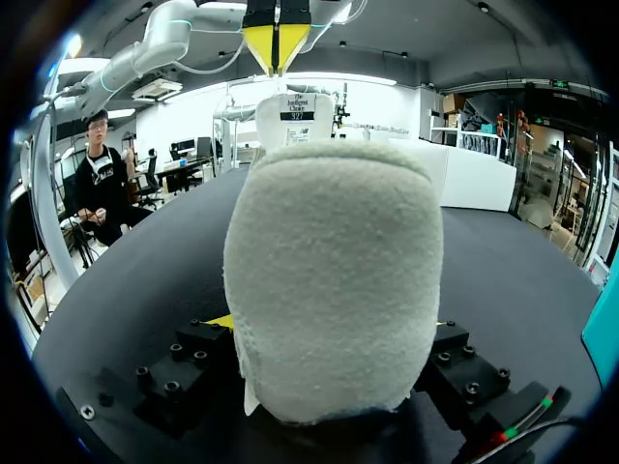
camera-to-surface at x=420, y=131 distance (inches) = 154
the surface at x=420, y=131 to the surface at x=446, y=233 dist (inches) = 191
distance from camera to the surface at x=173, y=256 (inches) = 8
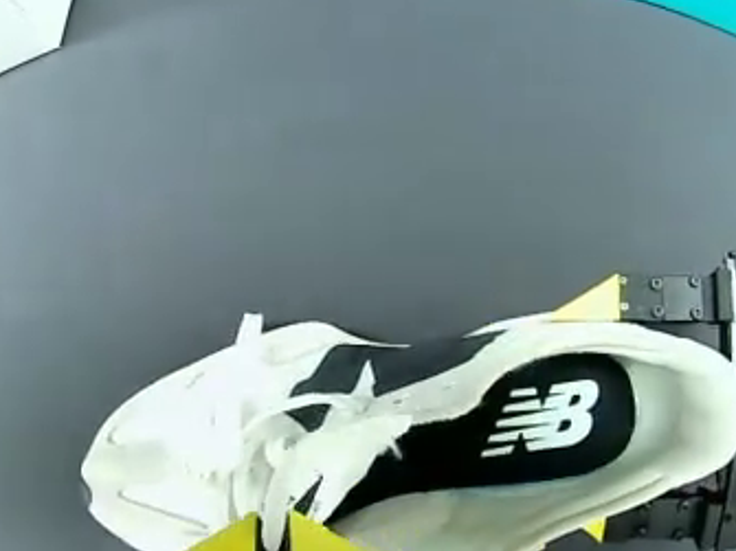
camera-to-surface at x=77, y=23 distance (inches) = 11
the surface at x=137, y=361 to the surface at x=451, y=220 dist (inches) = 8
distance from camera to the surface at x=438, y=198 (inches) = 10
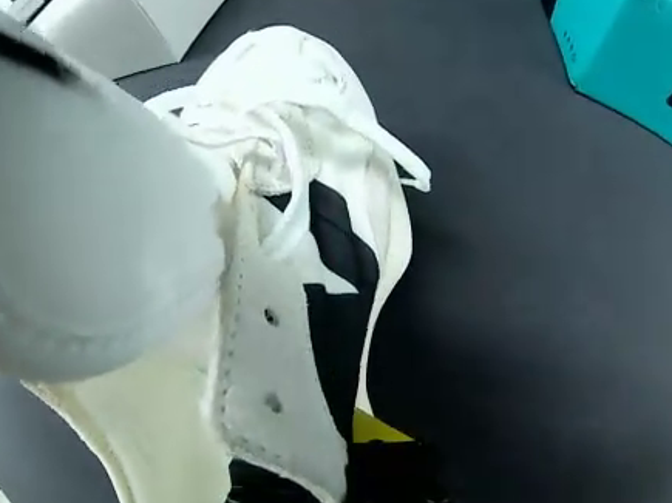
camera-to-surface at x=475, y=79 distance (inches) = 9
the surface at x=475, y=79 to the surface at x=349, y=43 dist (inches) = 5
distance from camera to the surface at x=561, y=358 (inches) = 7
